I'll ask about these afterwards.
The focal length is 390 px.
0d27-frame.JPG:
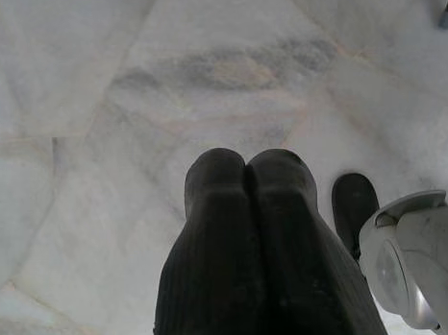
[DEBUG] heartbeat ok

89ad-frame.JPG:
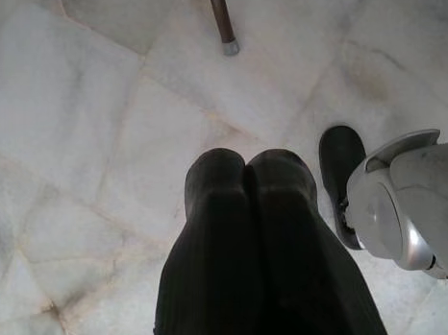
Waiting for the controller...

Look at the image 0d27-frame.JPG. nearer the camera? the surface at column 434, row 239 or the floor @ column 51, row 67 The surface at column 434, row 239.
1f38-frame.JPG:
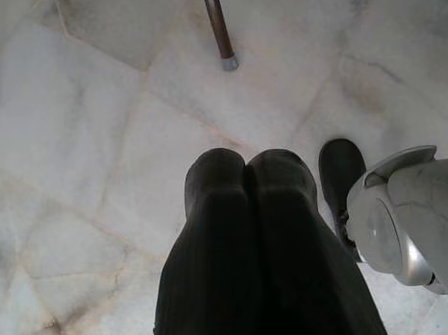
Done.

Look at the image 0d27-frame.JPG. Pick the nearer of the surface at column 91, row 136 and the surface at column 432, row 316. The surface at column 432, row 316.
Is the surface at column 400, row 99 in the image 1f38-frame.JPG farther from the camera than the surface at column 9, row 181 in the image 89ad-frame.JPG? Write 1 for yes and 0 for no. 0
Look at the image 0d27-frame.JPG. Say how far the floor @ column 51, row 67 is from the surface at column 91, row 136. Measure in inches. 5.9 inches.
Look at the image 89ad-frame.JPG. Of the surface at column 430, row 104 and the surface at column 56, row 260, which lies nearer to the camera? The surface at column 430, row 104.
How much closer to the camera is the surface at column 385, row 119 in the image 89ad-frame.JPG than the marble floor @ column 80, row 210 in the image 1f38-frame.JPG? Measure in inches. 3.7 inches.
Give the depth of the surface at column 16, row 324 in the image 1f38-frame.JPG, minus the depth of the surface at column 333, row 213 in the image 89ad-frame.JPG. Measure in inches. 5.0 inches.
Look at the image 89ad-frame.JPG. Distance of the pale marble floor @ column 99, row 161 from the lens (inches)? 27.2 inches.
